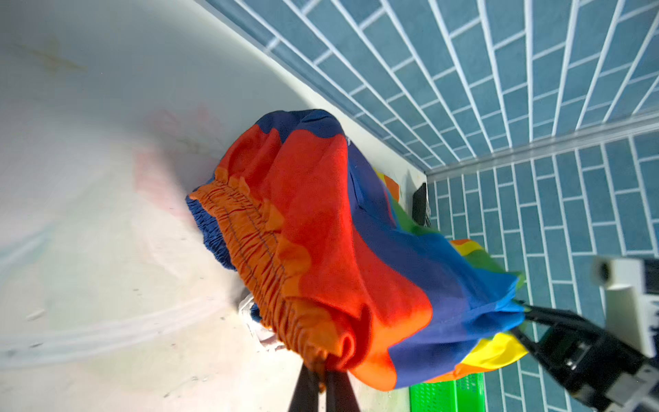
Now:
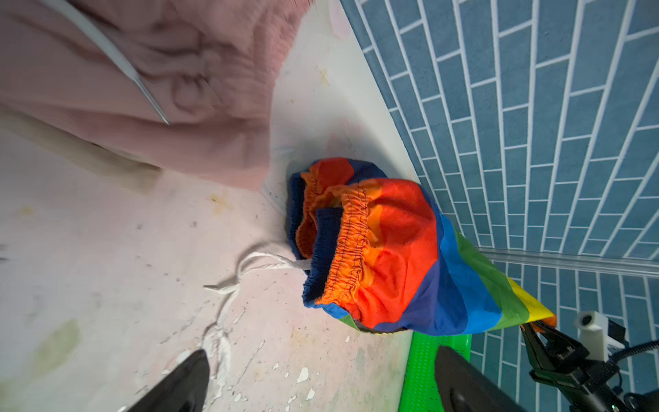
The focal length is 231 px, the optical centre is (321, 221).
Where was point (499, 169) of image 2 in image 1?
[453, 68]
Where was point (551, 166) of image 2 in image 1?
[522, 36]
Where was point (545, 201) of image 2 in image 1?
[524, 86]
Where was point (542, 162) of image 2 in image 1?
[508, 36]
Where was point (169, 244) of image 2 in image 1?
out of view
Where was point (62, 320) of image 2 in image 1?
out of view
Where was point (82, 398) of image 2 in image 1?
out of view
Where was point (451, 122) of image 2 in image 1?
[360, 27]
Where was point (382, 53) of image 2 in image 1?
out of view
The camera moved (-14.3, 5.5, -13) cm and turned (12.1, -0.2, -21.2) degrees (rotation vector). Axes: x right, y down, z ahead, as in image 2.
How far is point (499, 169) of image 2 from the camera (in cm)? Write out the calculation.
Same point in image 1: (453, 68)
Lens distortion: small, but non-square pixels can throw off triangulation
Depth by eye ~ 52.2 cm
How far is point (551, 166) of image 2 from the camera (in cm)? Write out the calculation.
Same point in image 1: (522, 36)
Lens distortion: small, but non-square pixels can throw off triangulation
Depth by eye ~ 46.8 cm
